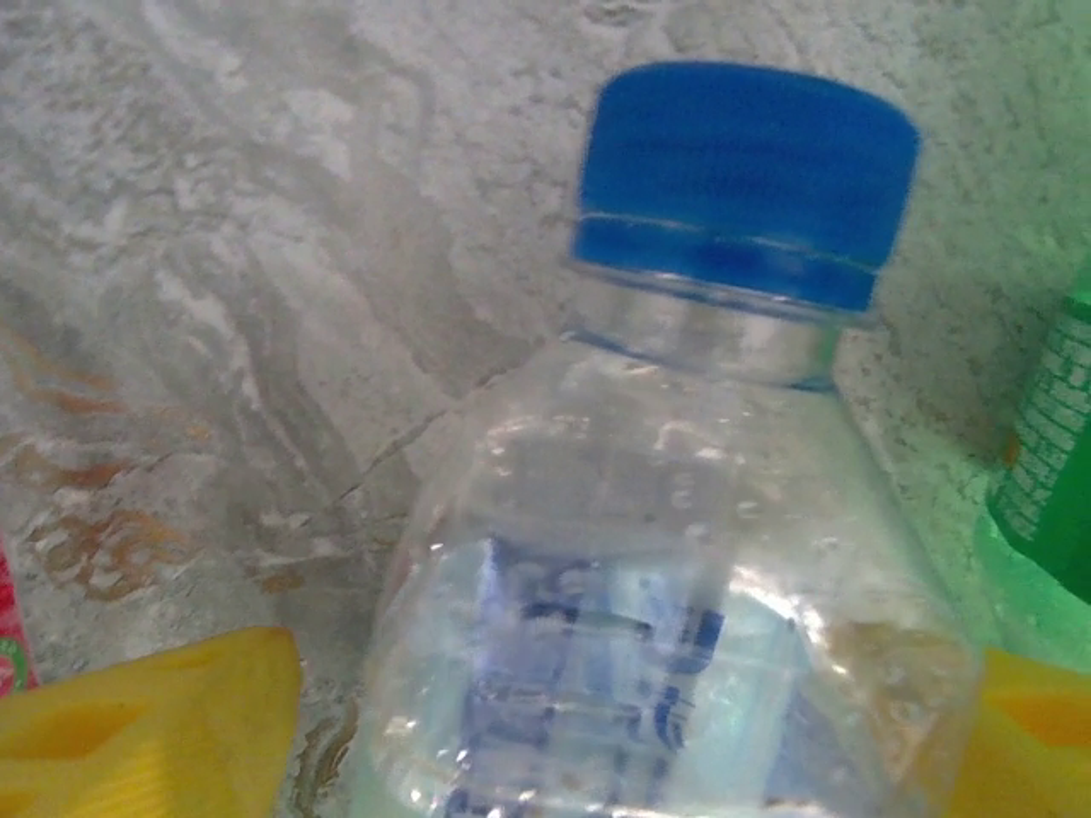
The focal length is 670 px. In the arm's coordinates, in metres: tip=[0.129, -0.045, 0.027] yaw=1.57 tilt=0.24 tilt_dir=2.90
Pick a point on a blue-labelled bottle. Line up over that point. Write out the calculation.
Blue-labelled bottle: pixel (660, 605)
Going straight down, the gripper lands at: (563, 661)
Error right in the picture ≈ 0.012 m
Error up in the picture ≈ 0.012 m
Picture right, in the arm's axes = (cos(yaw), sin(yaw)) = (cos(1.57), sin(1.57)) = (0.001, 1.000)
Picture up, in the arm's axes = (-sin(yaw), cos(yaw)) = (-1.000, 0.001)
Move = error right × picture right + error up × picture up = 0.012 × (0.001, 1.000) + 0.012 × (-1.000, 0.001) = (-0.012, 0.012) m
Target = tip + move = (0.129, -0.045) + (-0.012, 0.012) = (0.117, -0.033) m
Distance to move = √((-0.012)² + 0.012²) = 0.017 m
Lined up to begin with (within 0.02 m)? 0.017 < 0.02, so yes
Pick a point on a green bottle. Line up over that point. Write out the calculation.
Green bottle: pixel (1032, 537)
Going straight down, the gripper lands at: (563, 661)
Error right in the picture ≈ 0.060 m
Error up in the picture ≈ 0.019 m
Picture right, in the arm's axes = (cos(yaw), sin(yaw)) = (cos(1.57), sin(1.57)) = (0.001, 1.000)
Picture up, in the arm's axes = (-sin(yaw), cos(yaw)) = (-1.000, 0.001)
Move = error right × picture right + error up × picture up = 0.060 × (0.001, 1.000) + 0.019 × (-1.000, 0.001) = (-0.019, 0.060) m
Target = tip + move = (0.129, -0.045) + (-0.019, 0.060) = (0.110, 0.015) m
Distance to move = √((-0.019)² + 0.060²) = 0.063 m
Lined up to begin with (within 0.02 m)? 0.063 ≥ 0.02, so no
